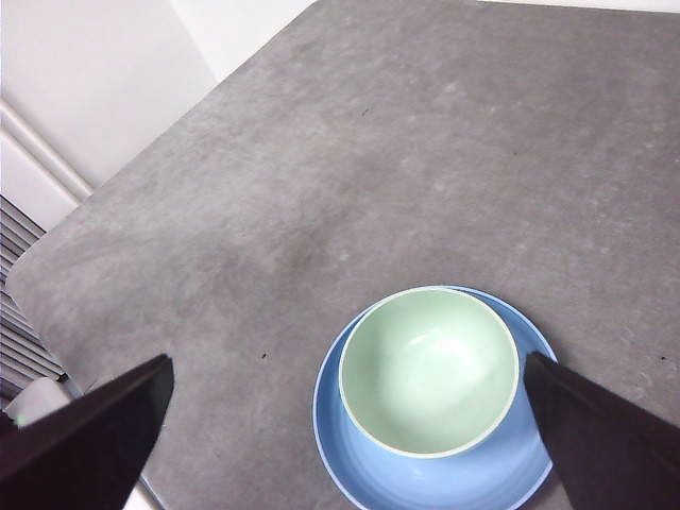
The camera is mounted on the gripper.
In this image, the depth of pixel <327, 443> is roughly 39.0cm.
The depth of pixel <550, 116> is 54.3cm.
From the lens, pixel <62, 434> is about 8.3cm away.
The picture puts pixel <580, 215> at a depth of 45.7cm.
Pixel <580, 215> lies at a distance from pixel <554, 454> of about 39.9cm.
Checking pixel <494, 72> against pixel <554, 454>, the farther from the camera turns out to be pixel <494, 72>.
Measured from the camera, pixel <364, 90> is 69.1cm away.
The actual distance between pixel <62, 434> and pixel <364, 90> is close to 66.7cm.
